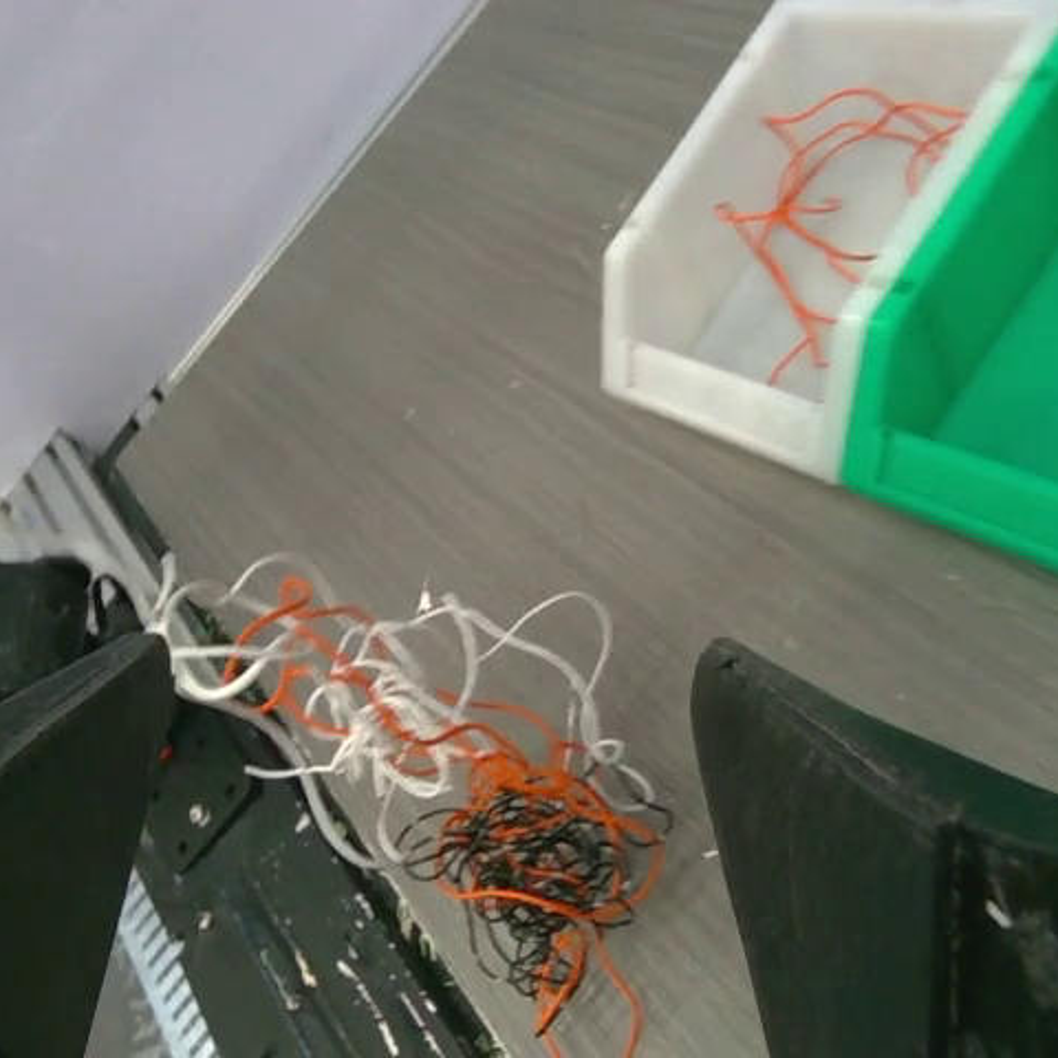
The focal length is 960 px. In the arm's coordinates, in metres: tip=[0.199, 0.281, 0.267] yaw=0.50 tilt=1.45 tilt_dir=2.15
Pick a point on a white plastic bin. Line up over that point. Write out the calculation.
White plastic bin: at (704, 331)
Spot straight below the gripper: (823, 909)
Error right in the picture ≈ 0.000 m
Error up in the picture ≈ 0.260 m
Picture right, in the arm's axes = (cos(yaw), sin(yaw)) = (cos(0.50), sin(0.50)) = (0.878, 0.479)
Picture up, in the arm's axes = (-sin(yaw), cos(yaw)) = (-0.479, 0.878)
Move = error right × picture right + error up × picture up = 0.000 × (0.878, 0.479) + 0.260 × (-0.479, 0.878) = (-0.125, 0.228) m
New position = tip + move = (0.199, 0.281) + (-0.125, 0.228) = (0.074, 0.509) m
Distance to move = √((-0.125)² + 0.228²) = 0.260 m
Lined up before moving (within 0.02 m)? 0.260 ≥ 0.02, so no
